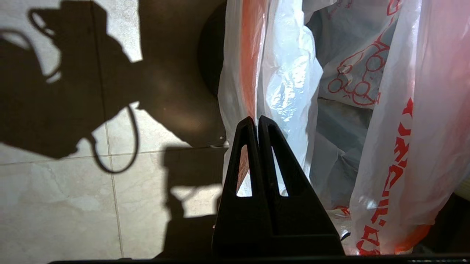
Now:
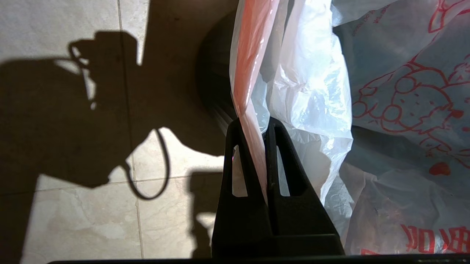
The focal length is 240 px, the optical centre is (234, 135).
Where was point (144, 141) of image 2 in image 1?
[117, 116]
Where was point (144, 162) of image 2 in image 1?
[119, 136]
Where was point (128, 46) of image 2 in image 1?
[98, 17]
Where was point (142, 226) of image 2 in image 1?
[117, 198]
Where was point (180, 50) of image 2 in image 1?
[153, 25]
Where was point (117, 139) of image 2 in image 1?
[90, 114]
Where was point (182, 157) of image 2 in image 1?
[157, 132]
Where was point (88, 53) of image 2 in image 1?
[54, 23]
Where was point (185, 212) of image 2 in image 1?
[160, 186]
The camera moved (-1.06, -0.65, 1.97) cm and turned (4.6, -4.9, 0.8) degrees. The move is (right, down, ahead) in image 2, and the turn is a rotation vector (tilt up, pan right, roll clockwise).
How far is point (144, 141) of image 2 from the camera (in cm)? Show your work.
Match in image 1: (117, 116)
Lens distortion: small
Corrected for the turn = (117, 116) rotated by (-4.6, 4.9, -0.8) degrees = (142, 137)
Parallax in y = 137 − 141 = -4 px, too small to triangulate
Estimated depth ≈ 38.2 cm
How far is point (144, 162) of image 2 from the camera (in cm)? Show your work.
Match in image 1: (119, 136)
Lens distortion: small
Corrected for the turn = (119, 136) rotated by (-4.6, 4.9, -0.8) degrees = (143, 156)
Parallax in y = 156 − 162 = -6 px, too small to triangulate
Estimated depth ≈ 39.0 cm
